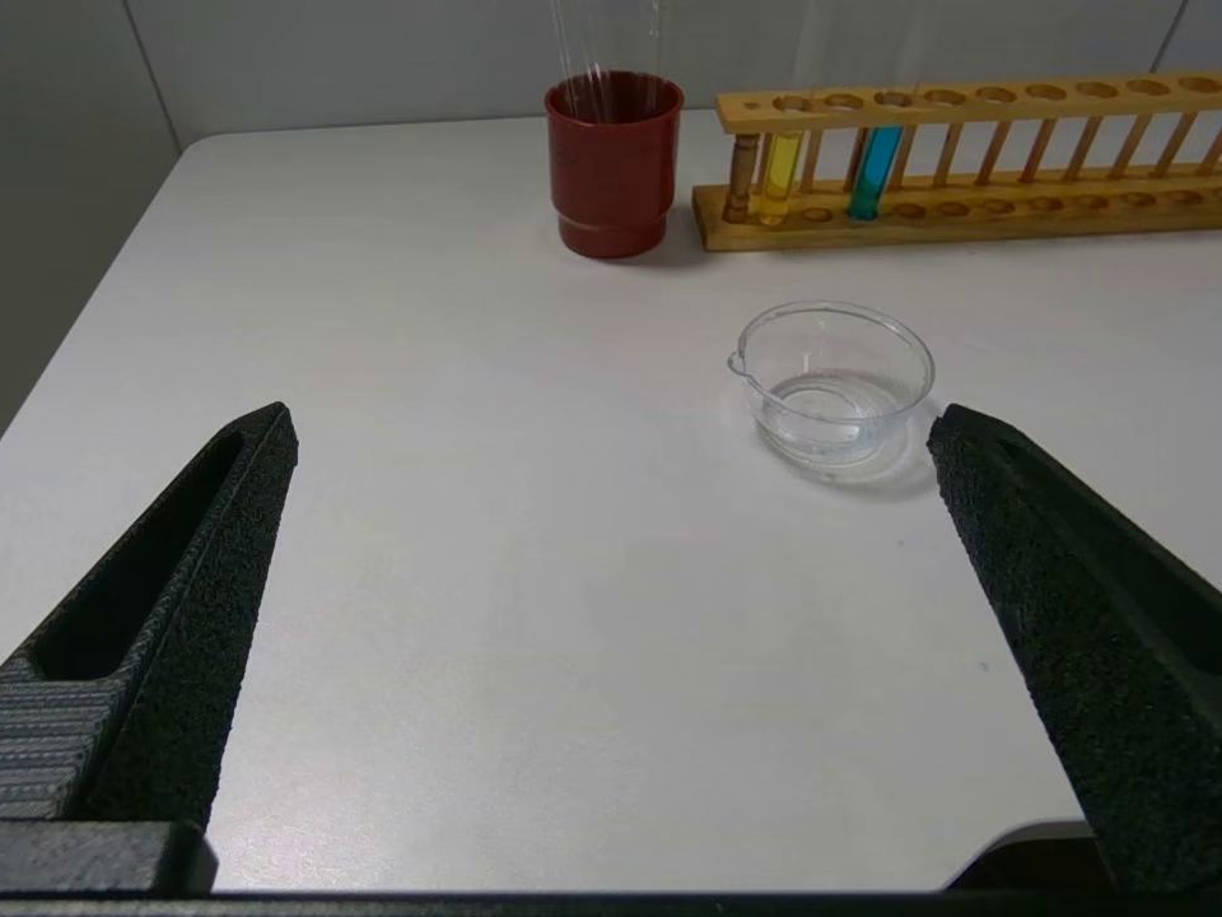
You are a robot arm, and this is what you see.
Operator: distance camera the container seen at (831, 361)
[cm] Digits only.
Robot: 43.0
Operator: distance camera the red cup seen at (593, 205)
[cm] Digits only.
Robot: 49.3
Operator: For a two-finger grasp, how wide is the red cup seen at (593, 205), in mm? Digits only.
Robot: 73
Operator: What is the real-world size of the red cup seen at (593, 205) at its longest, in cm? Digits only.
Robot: 11.3
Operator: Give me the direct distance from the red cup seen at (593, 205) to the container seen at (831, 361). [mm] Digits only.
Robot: 169
